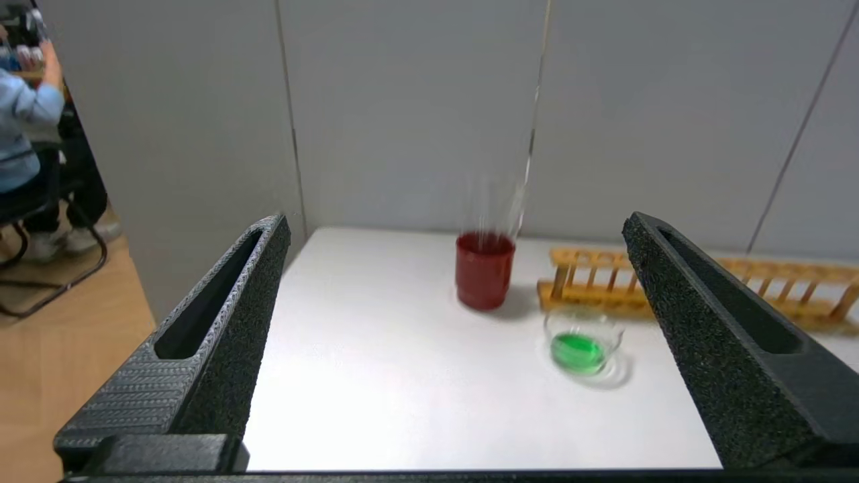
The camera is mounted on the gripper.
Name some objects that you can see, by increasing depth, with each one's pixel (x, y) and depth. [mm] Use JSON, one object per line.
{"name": "clear glass bowl", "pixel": [582, 341], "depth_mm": 531}
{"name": "red cup", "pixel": [484, 265], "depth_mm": 561}
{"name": "wooden test tube rack", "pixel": [604, 281], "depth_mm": 655}

